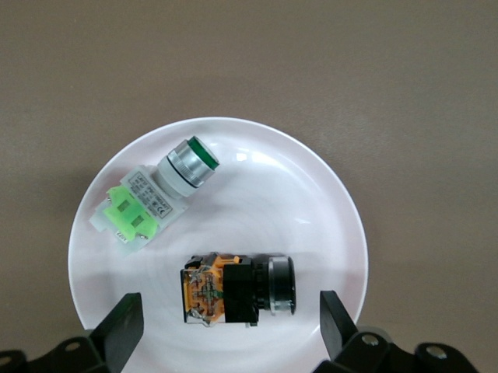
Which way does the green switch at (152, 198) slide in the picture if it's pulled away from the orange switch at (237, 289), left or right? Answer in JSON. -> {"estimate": "left"}
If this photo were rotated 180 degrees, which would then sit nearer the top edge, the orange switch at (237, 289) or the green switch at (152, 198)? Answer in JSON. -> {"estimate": "the orange switch"}
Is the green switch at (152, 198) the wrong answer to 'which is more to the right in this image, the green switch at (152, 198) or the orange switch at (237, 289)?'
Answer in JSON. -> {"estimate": "yes"}
